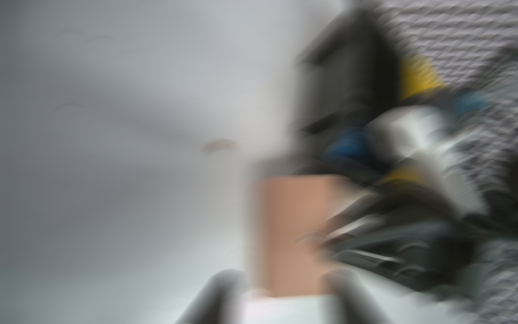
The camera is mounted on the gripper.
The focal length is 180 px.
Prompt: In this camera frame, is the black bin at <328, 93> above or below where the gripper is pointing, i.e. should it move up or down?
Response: Up

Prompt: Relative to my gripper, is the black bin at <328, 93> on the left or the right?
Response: Right

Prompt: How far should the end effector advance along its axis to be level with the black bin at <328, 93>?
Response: About 146 mm

